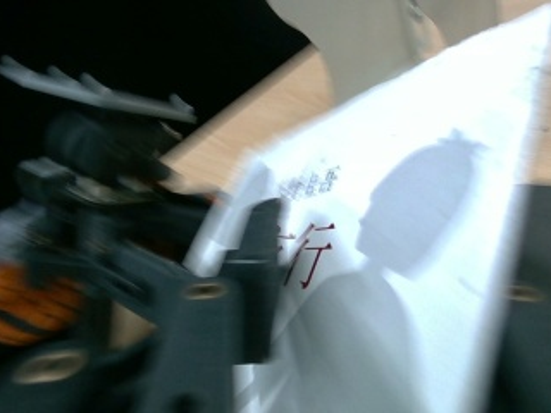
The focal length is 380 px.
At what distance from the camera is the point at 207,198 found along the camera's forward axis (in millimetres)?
239

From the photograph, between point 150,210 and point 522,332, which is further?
point 150,210

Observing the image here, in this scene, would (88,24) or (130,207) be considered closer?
(130,207)

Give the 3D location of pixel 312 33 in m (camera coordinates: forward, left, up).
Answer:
(0.323, -0.033, 0.150)

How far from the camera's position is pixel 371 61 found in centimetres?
35.9

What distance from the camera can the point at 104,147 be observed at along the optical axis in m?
0.205

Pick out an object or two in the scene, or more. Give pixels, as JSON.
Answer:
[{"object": "book", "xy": [422, 214]}]

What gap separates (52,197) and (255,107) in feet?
1.183

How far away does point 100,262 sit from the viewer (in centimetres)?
15.0

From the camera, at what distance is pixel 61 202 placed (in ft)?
0.636

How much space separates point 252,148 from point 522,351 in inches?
15.04

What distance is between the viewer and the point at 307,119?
409 mm

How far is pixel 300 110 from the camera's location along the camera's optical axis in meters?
0.438

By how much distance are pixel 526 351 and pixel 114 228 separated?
6.63 inches

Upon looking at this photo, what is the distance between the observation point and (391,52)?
0.368 meters

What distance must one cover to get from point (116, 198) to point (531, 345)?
0.650 ft

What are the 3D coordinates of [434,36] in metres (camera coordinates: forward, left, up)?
(0.371, -0.164, 0.174)

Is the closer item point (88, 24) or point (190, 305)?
point (190, 305)
